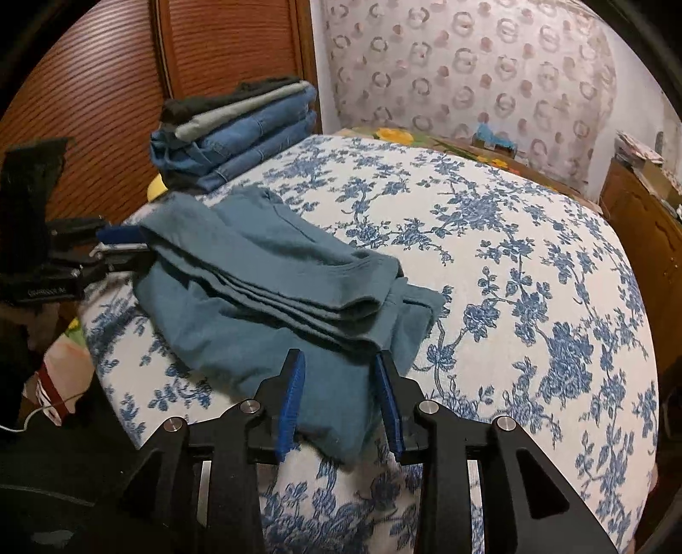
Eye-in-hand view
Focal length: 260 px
Q: What's the z-distance of the spot at pixel [151, 300] from the camera?
A: 15.8 cm
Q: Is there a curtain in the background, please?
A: Yes, there is.
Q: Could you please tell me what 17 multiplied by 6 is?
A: It is 102.
Q: For the teal pants seen at [273, 290] and the spot at pixel [522, 160], which is farther from the camera?
A: the spot at pixel [522, 160]
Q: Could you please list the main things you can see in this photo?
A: I can see a patterned bed, a partly folded garment, a stack of folded clothes, a curtain, wooden furniture and black gripper parts.
Q: Report the point-to-point distance between the spot at pixel [277, 427] and the teal pants seen at [273, 290].
A: 9.6 cm
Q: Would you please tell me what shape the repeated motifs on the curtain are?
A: Many of the motifs on the curtain are round, like rings.
